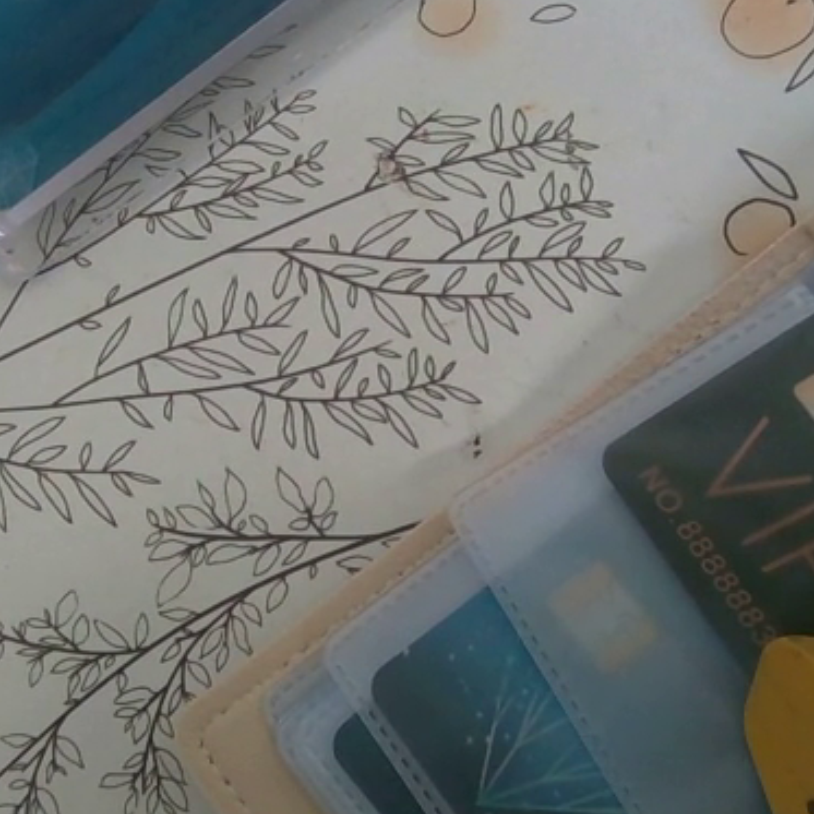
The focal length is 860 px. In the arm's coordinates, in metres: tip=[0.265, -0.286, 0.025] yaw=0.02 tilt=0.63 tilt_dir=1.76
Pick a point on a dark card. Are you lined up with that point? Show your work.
Dark card: pixel (762, 500)
Spot straight below the gripper: (347, 666)
Gap right in the picture ≈ 0.047 m
Gap up in the picture ≈ 0.019 m
Picture right, in the arm's axes = (cos(yaw), sin(yaw)) = (cos(0.02), sin(0.02)) = (1.000, 0.020)
Picture up, in the arm's axes = (-sin(yaw), cos(yaw)) = (-0.020, 1.000)
Move = gap right × picture right + gap up × picture up = 0.047 × (1.000, 0.020) + 0.019 × (-0.020, 1.000) = (0.047, 0.020) m
New position = tip + move = (0.265, -0.286) + (0.047, 0.020) = (0.312, -0.266) m
Length of the move = √(0.047² + 0.020²) = 0.051 m
Lined up (within 0.02 m)? 0.051 ≥ 0.02, so no
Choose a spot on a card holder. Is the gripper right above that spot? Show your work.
Card holder: pixel (500, 697)
Spot straight below the gripper: (347, 666)
Gap right in the picture ≈ 0.018 m
Gap up in the picture ≈ -0.003 m
Picture right, in the arm's axes = (cos(yaw), sin(yaw)) = (cos(0.02), sin(0.02)) = (1.000, 0.020)
Picture up, in the arm's axes = (-sin(yaw), cos(yaw)) = (-0.020, 1.000)
Move = gap right × picture right + gap up × picture up = 0.018 × (1.000, 0.020) + (-0.003) × (-0.020, 1.000) = (0.018, -0.003) m
New position = tip + move = (0.265, -0.286) + (0.018, -0.003) = (0.283, -0.289) m
Length of the move = √(0.018² + (-0.003)²) = 0.018 m
Lined up (within 0.02 m)? 0.018 < 0.02, so yes
